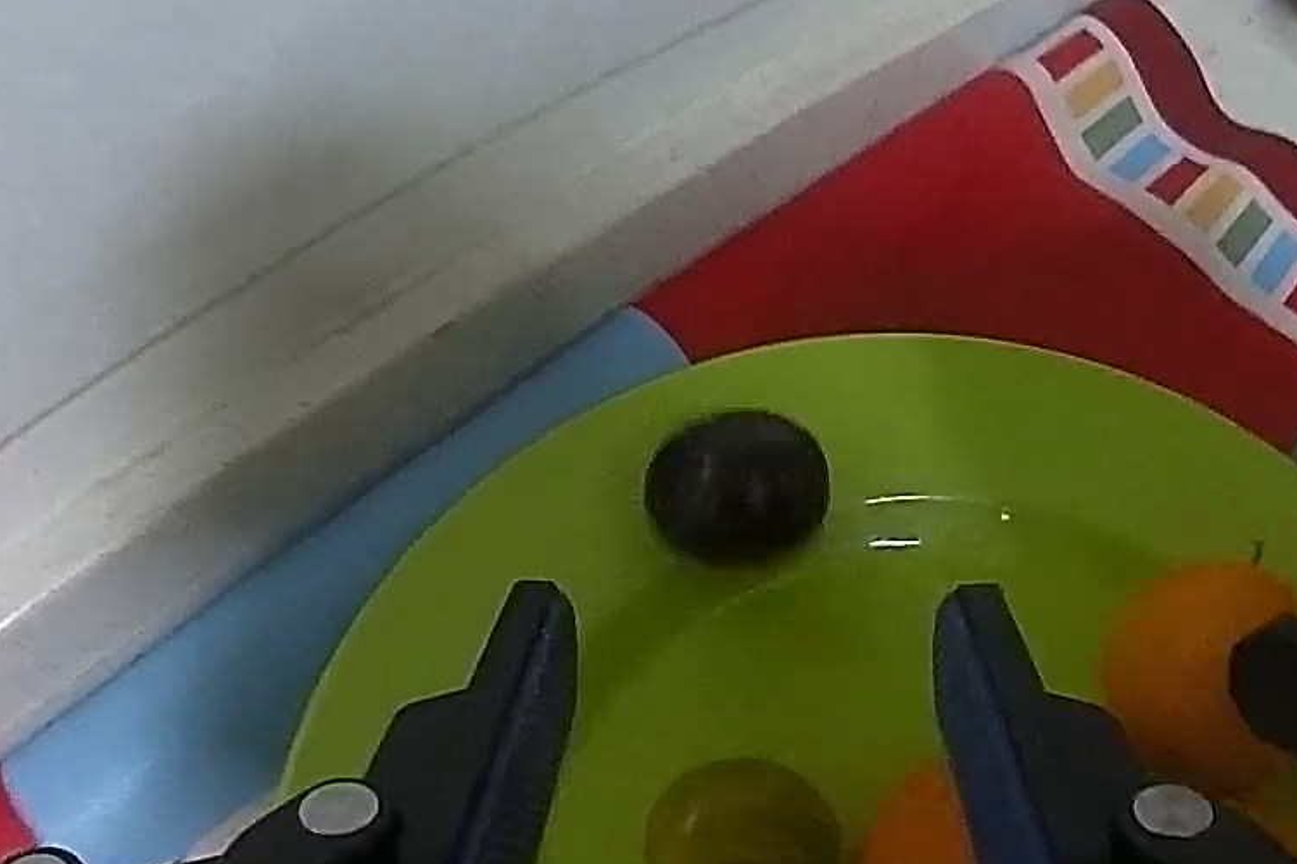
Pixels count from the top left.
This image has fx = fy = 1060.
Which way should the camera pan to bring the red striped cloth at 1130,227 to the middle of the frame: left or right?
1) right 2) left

1

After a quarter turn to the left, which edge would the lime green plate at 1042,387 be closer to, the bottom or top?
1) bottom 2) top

2

